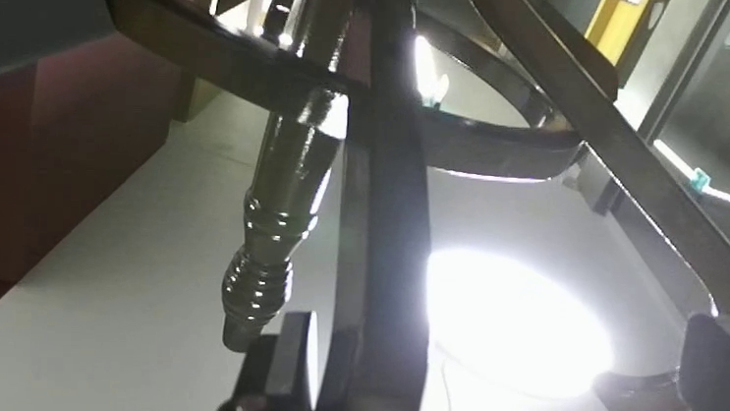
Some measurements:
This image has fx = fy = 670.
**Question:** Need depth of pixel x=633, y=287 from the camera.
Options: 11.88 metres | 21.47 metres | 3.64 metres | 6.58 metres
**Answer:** 3.64 metres

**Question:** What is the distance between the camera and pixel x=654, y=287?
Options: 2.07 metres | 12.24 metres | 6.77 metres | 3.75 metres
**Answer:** 3.75 metres

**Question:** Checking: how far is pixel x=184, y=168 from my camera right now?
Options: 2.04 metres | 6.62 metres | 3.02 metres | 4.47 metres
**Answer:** 3.02 metres

